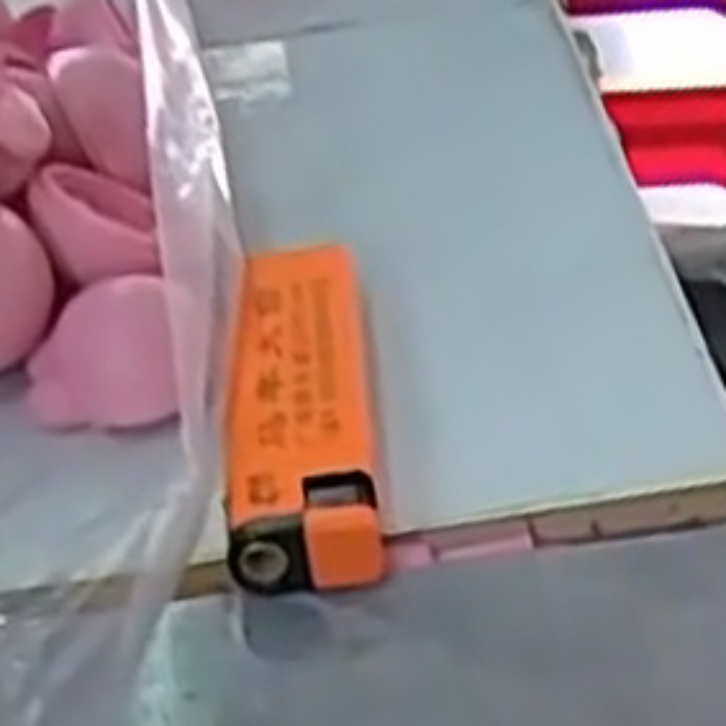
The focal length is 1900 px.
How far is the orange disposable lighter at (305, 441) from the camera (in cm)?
31.0
